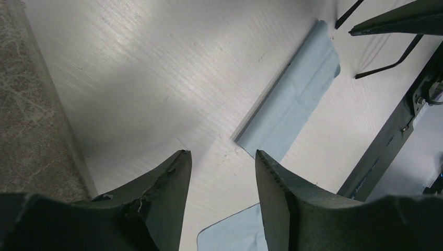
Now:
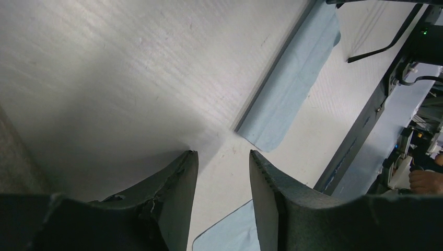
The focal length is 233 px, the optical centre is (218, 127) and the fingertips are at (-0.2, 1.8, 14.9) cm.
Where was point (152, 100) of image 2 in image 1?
[162, 100]
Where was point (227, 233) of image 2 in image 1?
[231, 233]
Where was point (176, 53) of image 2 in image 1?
[182, 64]
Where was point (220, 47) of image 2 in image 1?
[220, 62]
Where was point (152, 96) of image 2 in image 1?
[162, 97]
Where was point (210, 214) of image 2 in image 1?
[215, 210]
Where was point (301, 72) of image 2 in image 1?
[300, 97]
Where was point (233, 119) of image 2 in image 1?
[233, 129]
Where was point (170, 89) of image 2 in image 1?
[177, 92]
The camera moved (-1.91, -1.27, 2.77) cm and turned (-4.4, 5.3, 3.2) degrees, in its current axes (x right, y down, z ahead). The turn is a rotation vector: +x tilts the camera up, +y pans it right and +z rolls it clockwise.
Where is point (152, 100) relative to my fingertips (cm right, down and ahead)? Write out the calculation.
Same point in image 1: (162, 100)
Lens distortion: small
With the camera's turn undone = (162, 100) rotated by (4.4, -5.3, -3.2) degrees = (136, 85)
Parallax in x = 136 - 152 = -16 px
Pixels from centre = 136 - 218 = -82 px
Depth = (focal length · move right - pixels from centre · move ahead) / parallax = (233 · (-1.91) - (-82) · 2.77) / (-16) = (-445.03 - (-227.14)) / (-16) = -217.89 / (-16) = 13.6 cm
Right of the camera = (x - centre x) · depth / focal length = (152 - 218) · 13.6 / 233 = -3.9 cm
Down from the camera = (y - centre y) · depth / focal length = (100 - 127) · 13.6 / 233 = -1.6 cm
Offset = (right, down, depth) - fingertips = (-3.9, -1.6, 13.6) - (-0.2, 1.8, 14.9) = (-3.7, -3.4, -1.3) cm
Would the fingertips close on that exact spot? no
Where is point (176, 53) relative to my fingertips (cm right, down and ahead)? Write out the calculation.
Same point in image 1: (182, 64)
Lens distortion: small
With the camera's turn undone = (182, 64) rotated by (4.4, -5.3, -3.2) degrees = (154, 46)
Parallax in x = 154 - 176 = -22 px
Pixels from centre = 154 - 218 = -64 px
Depth = (focal length · move right - pixels from centre · move ahead) / parallax = (233 · (-1.91) - (-64) · 2.77) / (-22) = (-445.03 - (-177.28)) / (-22) = -267.75 / (-22) = 12.2 cm
Right of the camera = (x - centre x) · depth / focal length = (176 - 218) · 12.2 / 233 = -2.2 cm
Down from the camera = (y - centre y) · depth / focal length = (53 - 127) · 12.2 / 233 = -3.9 cm
Offset = (right, down, depth) - fingertips = (-2.2, -3.9, 12.2) - (-0.2, 1.8, 14.9) = (-2.0, -5.7, -2.7) cm
Would the fingertips close on that exact spot? no
